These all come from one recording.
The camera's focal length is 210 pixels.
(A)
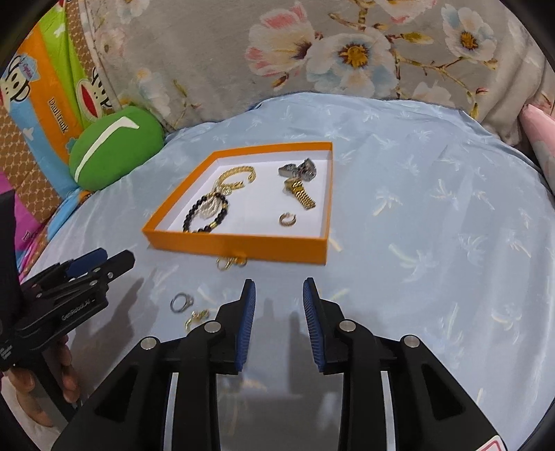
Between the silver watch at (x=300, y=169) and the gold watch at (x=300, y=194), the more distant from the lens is the silver watch.
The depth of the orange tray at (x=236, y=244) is 18.9 cm.
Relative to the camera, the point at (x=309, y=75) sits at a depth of 41.5 cm.
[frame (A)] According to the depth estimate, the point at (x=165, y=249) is 23.1 cm from the camera.
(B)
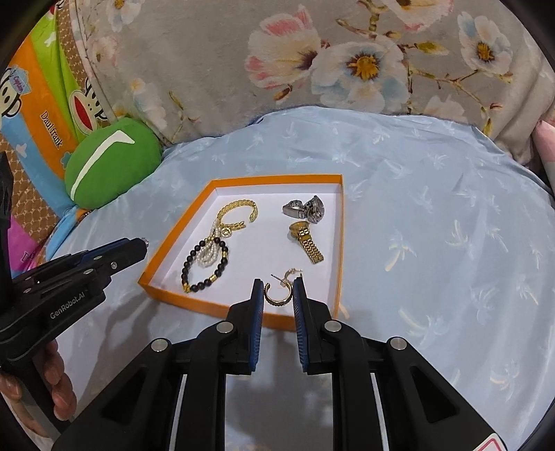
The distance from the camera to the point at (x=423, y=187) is 26.3 cm.
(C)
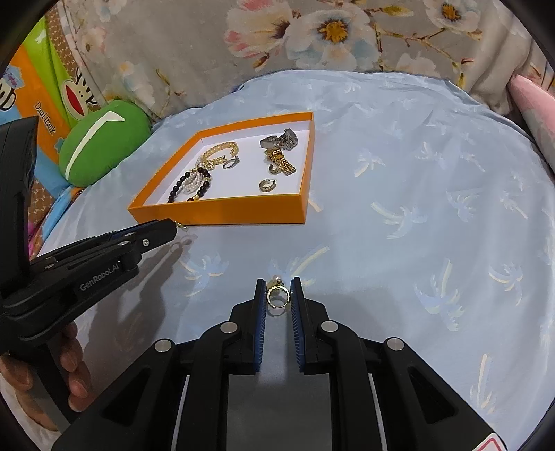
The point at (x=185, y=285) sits 16.2 cm from the camera.
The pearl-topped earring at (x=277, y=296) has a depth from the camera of 13.5 cm.
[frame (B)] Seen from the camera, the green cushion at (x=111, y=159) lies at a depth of 45.8 cm.
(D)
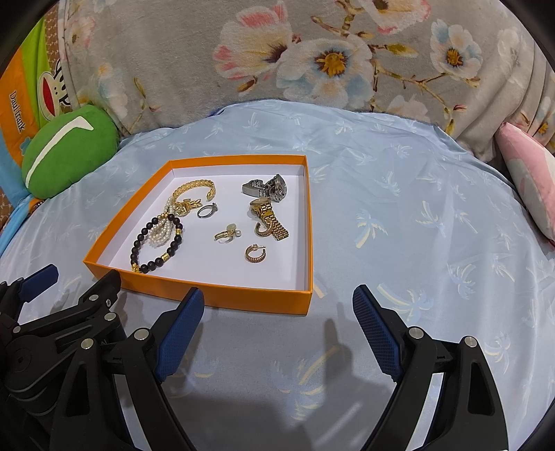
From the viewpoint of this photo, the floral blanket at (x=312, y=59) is 34.0 cm away.
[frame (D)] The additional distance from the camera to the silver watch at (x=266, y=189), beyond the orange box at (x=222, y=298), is 11.4 cm.
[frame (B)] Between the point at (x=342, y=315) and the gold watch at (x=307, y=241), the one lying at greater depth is the gold watch at (x=307, y=241).
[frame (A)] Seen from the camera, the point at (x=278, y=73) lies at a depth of 42.3 cm.
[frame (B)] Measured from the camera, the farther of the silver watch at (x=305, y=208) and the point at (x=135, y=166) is the point at (x=135, y=166).
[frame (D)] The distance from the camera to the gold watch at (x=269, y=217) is 21.5 cm.
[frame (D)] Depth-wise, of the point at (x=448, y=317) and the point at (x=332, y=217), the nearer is the point at (x=448, y=317).
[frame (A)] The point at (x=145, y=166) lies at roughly 47.9 cm from the camera.
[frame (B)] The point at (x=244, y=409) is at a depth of 12.3 cm.
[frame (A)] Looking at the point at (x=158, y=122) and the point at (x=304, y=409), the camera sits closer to the point at (x=304, y=409).
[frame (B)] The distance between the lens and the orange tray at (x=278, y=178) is 30.6 cm.
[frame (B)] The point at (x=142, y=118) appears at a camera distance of 50.5 cm.
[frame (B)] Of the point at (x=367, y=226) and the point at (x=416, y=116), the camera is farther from the point at (x=416, y=116).
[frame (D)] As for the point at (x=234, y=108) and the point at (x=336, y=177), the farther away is the point at (x=234, y=108).
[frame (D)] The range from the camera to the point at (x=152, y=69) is 33.9 cm.
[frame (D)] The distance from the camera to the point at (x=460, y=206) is 24.5 cm.
